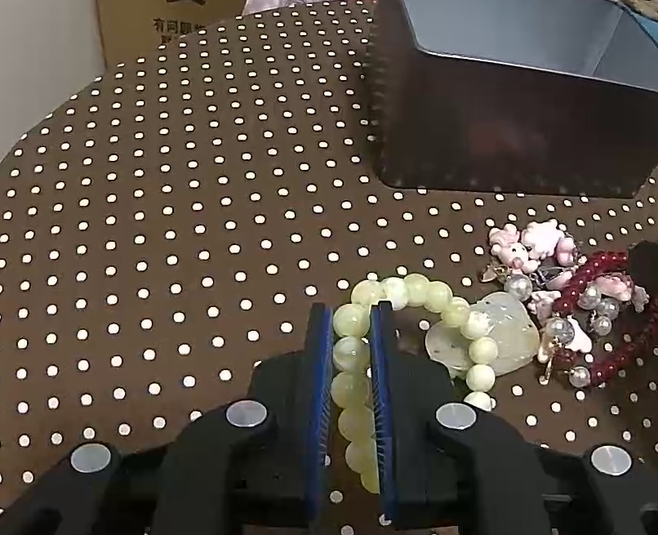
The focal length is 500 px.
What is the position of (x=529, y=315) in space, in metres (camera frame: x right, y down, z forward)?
(0.077, 0.020, 0.184)

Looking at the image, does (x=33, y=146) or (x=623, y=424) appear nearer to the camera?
(x=623, y=424)

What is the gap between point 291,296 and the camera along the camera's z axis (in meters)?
0.179

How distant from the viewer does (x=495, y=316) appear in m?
0.172

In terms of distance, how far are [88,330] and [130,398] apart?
0.029 m

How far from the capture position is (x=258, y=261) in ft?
0.609

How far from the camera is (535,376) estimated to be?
0.171 meters

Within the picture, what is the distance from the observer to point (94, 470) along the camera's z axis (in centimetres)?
6.2

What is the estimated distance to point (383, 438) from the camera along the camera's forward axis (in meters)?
0.075

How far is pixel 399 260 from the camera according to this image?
193 mm

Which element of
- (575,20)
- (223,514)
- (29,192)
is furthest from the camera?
(575,20)

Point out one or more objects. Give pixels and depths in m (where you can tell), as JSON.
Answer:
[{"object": "round table", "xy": [108, 257], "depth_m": 0.178}, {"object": "dark red bead bracelet", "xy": [620, 353]}, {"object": "empty grey metal box", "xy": [517, 78], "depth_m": 0.166}, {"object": "whitish pendant", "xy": [513, 334], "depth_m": 0.169}, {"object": "pale green bead bracelet", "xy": [419, 298]}]

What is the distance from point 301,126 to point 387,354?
16.0 centimetres

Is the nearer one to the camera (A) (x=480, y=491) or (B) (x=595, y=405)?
(A) (x=480, y=491)

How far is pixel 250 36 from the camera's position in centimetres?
26.8

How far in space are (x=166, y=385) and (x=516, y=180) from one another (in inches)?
6.59

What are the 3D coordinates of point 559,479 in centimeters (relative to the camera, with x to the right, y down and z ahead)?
(3.4, 3.4, 6.6)

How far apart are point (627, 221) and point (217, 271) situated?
0.194 metres
